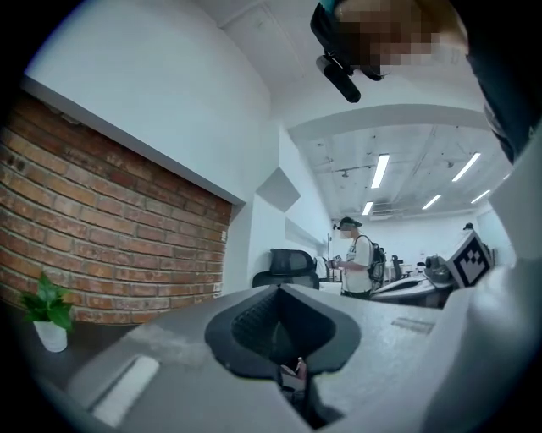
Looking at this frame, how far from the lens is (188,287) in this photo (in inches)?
19.74

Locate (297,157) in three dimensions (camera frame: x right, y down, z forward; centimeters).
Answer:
(21.5, -55.7, 107.4)

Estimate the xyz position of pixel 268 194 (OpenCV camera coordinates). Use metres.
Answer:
(-0.038, -0.164, 0.821)

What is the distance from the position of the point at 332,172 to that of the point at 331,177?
20.3 cm

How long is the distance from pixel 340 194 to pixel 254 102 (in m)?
3.50

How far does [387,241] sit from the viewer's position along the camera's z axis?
3531 millimetres

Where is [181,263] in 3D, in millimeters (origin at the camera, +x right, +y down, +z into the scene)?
(-428, 207, 497)

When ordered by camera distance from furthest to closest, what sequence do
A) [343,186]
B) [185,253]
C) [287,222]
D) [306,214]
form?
[343,186] → [306,214] → [287,222] → [185,253]

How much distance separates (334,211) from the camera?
15.615 feet

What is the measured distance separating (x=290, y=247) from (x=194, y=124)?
1554mm

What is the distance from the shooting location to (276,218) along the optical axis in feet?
3.08

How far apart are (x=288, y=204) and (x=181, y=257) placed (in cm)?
80.8

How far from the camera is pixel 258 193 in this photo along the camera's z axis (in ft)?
2.53

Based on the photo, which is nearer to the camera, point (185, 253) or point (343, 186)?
point (185, 253)

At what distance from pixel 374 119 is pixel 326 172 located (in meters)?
2.16

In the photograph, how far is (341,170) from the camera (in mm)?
2665

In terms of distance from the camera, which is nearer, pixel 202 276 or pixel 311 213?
pixel 202 276

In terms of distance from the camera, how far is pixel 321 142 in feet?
6.74

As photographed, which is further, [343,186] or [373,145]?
[343,186]

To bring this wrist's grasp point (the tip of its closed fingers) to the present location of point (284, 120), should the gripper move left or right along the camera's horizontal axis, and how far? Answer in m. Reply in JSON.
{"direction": "right", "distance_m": 0.092}

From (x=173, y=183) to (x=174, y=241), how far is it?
272 millimetres

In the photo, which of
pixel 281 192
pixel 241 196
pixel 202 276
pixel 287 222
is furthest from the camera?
pixel 287 222

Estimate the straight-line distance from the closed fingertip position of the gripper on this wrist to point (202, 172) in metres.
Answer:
0.57

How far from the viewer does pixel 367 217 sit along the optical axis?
411.7cm

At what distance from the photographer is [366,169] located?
2.51 meters

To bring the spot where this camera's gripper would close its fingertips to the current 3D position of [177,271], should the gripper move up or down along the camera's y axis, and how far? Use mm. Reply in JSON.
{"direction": "down", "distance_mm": 184}

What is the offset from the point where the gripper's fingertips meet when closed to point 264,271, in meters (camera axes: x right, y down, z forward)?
(-0.060, 0.246, 0.576)
